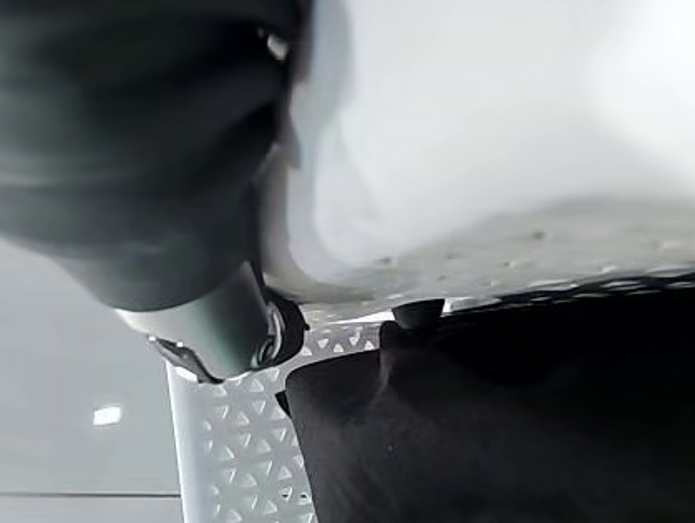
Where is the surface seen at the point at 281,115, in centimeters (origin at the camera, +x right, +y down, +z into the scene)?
(-0.9, -2.0, 7.5)

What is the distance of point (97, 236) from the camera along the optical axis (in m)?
0.07

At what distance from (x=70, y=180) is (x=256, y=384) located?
0.508ft

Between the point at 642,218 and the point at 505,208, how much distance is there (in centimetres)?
2.1

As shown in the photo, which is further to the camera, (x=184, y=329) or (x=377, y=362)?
(x=377, y=362)

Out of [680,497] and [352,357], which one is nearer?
[680,497]

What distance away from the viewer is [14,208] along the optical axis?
6.9cm

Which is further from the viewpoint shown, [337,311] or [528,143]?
[337,311]

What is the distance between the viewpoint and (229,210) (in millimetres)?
76

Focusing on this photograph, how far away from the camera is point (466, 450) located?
0.12m

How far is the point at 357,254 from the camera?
87 mm

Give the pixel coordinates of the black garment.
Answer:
[579, 503]

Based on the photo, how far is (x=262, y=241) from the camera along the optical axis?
9.1cm

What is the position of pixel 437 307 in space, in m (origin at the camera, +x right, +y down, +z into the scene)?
(0.023, 0.012, 0.134)

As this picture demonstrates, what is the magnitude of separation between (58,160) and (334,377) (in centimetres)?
9.9

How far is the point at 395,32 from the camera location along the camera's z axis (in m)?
0.06

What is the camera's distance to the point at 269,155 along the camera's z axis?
0.08m

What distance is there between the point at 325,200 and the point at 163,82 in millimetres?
27
